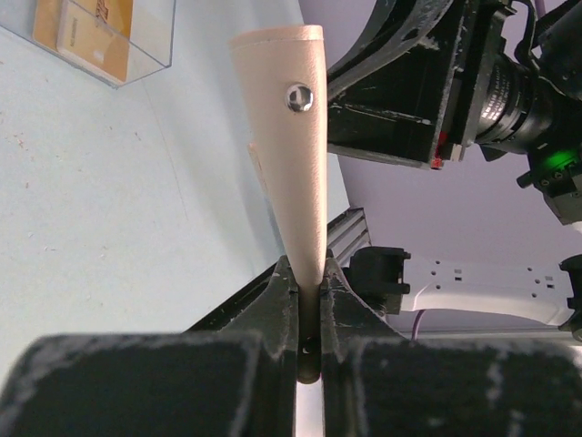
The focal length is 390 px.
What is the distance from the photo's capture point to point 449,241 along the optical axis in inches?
30.05

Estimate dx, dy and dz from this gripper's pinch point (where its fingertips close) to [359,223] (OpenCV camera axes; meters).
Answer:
(0.133, -0.009, 0.646)

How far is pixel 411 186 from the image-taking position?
76.7cm

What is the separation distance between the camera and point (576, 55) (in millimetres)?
209

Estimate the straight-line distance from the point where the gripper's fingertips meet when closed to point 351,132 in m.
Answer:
0.080

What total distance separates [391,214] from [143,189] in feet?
1.841

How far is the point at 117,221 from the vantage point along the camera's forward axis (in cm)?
33.1

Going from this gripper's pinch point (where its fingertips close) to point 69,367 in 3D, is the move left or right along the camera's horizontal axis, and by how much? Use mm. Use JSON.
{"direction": "left", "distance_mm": 27}

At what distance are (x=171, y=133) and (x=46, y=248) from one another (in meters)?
0.164

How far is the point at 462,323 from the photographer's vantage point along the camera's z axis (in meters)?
0.783

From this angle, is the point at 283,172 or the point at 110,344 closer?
the point at 110,344

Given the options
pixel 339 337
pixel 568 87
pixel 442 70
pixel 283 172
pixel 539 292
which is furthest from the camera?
pixel 539 292

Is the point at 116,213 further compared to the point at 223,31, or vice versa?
the point at 223,31

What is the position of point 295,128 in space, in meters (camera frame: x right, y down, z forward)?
(0.001, -0.022, 0.095)

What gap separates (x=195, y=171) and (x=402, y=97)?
27.3cm

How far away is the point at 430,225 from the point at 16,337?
690mm

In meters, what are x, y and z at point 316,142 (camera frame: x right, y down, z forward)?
(0.007, -0.019, 0.097)

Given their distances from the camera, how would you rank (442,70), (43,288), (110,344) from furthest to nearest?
(43,288) > (442,70) > (110,344)

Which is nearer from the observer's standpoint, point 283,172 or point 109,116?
point 283,172

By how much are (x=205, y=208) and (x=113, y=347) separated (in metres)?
0.396

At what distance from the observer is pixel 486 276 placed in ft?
1.502

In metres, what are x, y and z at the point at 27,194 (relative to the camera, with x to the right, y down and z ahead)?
(-0.178, -0.016, 0.275)

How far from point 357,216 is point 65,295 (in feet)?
1.939

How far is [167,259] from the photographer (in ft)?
1.212

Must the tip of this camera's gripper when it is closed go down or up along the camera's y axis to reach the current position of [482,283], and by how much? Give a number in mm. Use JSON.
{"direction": "down", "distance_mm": 59}

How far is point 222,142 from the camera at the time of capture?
1.521 feet

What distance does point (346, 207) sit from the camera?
2.478 feet
